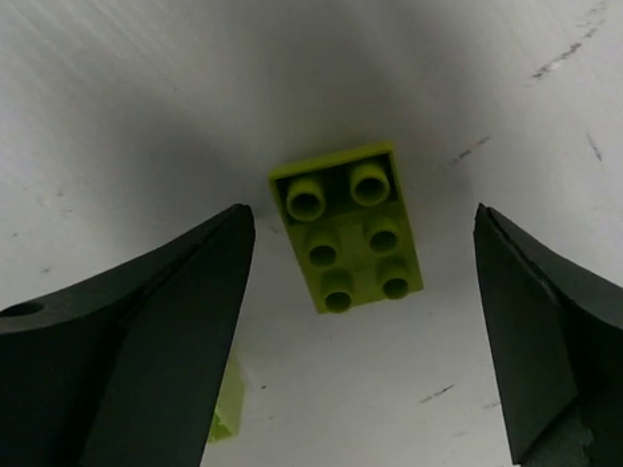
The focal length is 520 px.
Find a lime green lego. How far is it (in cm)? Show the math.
Position in the image: (341, 206)
Endpoints: (292, 243), (406, 217)
Apparent size = √((406 − 292)² + (243 − 217)²) = 117 px
Physical size ≈ 3.0 cm
Distance from the camera = focal length × physical size / apparent size = 520 × 3.0 / 117 = 13.3 cm
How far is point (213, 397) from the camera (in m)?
0.11
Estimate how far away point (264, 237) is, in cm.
15.6
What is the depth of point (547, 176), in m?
0.16
